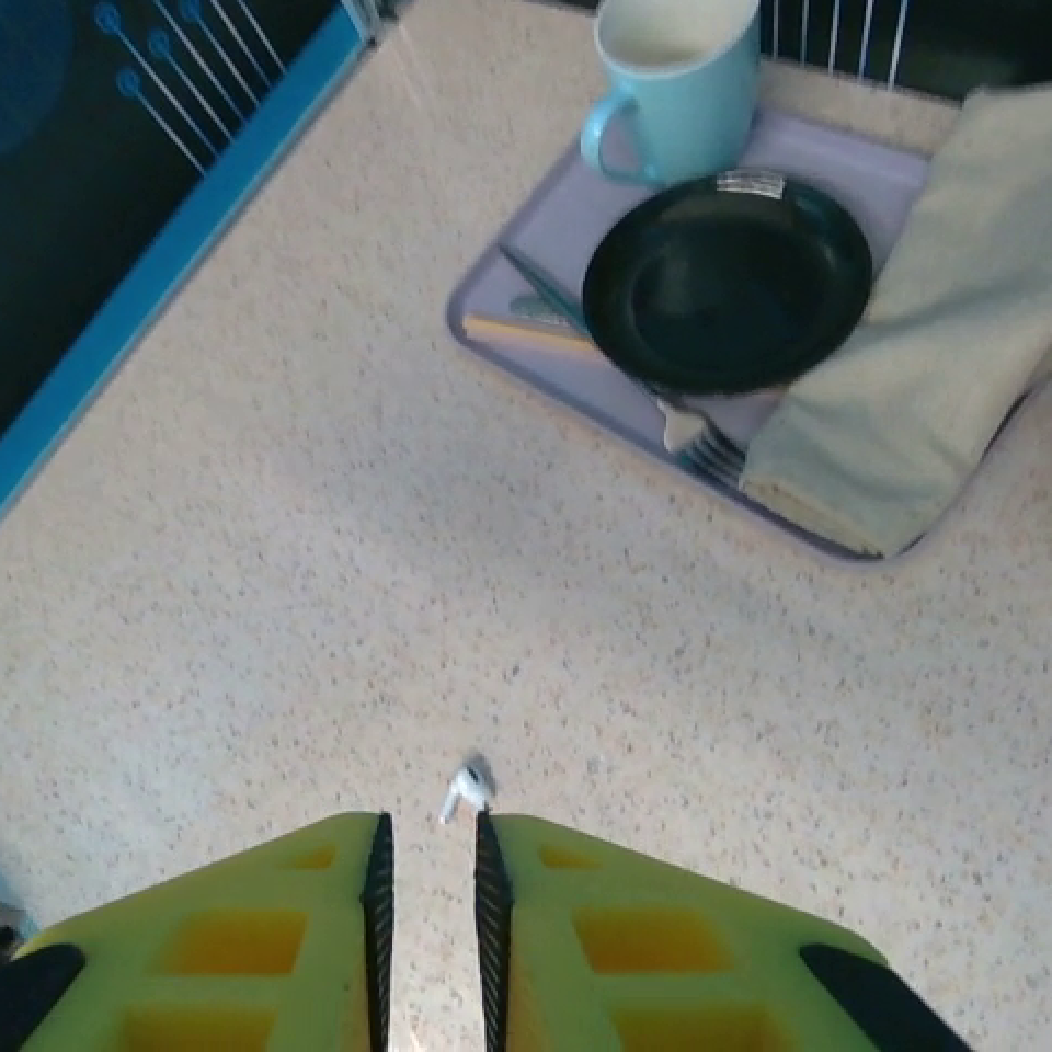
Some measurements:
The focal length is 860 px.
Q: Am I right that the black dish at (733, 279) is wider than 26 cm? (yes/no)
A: No
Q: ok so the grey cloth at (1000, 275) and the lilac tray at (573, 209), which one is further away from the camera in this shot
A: The lilac tray
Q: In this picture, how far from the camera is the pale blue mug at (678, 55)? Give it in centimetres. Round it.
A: 47 cm
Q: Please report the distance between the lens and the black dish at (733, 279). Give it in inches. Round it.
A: 19 in
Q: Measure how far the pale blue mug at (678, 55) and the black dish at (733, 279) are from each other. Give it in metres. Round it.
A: 0.13 m
